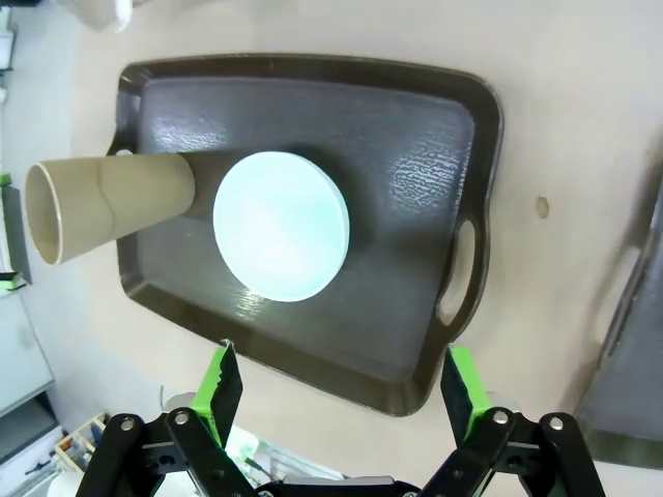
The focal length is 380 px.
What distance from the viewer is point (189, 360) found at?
1.508ft

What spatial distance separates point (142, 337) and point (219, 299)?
19.8cm

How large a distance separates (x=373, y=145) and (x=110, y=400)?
3277mm

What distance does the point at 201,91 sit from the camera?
1.074 ft

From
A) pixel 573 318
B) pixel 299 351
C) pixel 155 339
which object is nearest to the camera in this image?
pixel 573 318

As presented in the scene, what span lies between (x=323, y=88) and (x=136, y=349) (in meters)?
0.471

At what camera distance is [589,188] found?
0.227 metres

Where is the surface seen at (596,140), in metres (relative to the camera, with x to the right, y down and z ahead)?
(0.185, -0.082, 0.215)

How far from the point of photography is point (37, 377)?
317.2cm

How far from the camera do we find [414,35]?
0.799 feet

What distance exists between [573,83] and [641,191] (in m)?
0.093

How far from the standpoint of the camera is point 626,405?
0.248 metres

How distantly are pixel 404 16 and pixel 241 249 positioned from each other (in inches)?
8.76

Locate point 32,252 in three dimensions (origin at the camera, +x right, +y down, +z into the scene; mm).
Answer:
(-2660, -34, 2534)

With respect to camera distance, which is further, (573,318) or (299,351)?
(299,351)

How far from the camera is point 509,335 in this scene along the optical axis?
28.4cm

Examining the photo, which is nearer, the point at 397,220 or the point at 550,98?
the point at 550,98

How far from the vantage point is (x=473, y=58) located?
0.233 metres

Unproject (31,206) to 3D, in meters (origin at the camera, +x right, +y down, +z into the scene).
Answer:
(-0.266, -0.043, 0.249)

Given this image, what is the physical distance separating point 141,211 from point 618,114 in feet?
1.273

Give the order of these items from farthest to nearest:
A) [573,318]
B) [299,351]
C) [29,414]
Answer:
[29,414], [299,351], [573,318]

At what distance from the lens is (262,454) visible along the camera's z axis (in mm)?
670

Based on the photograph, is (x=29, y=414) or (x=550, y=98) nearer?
(x=550, y=98)
